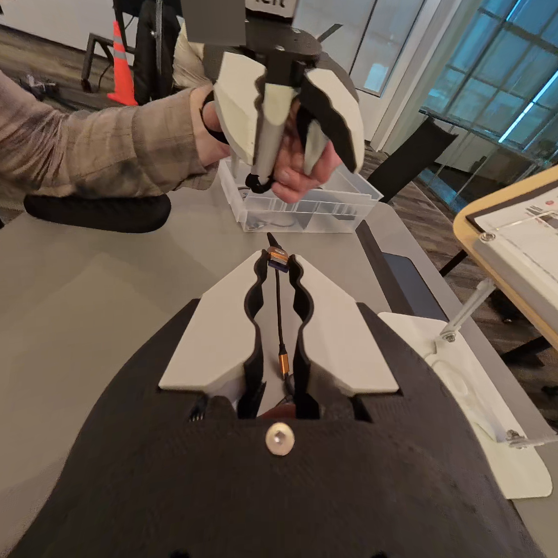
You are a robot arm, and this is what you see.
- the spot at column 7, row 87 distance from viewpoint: 262 mm.
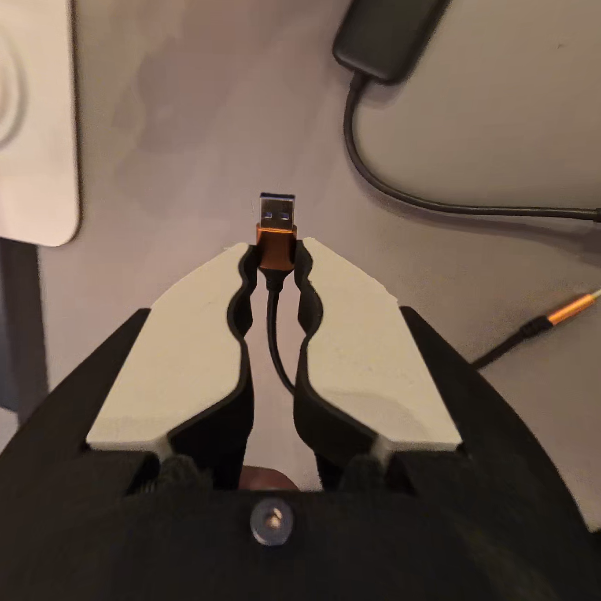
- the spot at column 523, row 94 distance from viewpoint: 169 mm.
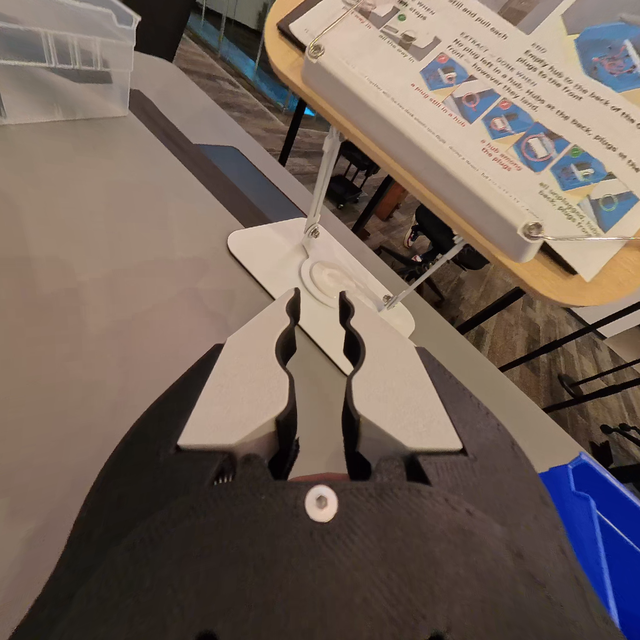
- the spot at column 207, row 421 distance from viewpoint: 68 mm.
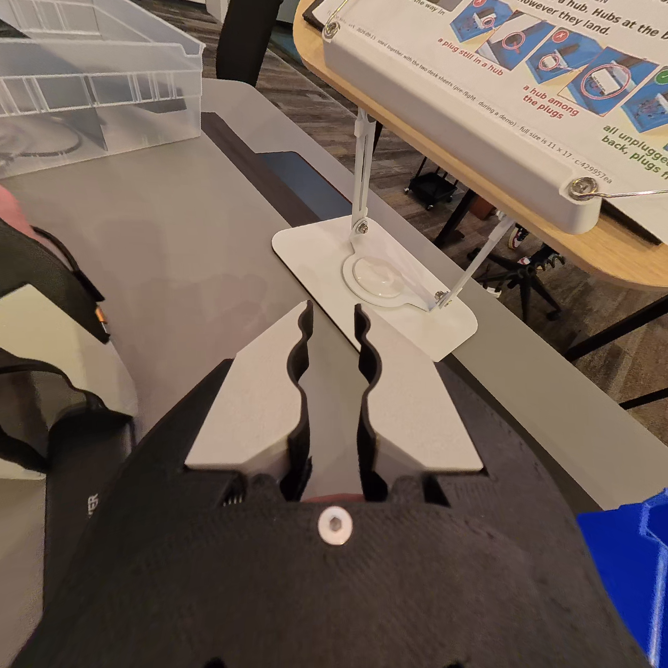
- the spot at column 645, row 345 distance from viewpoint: 1929 mm.
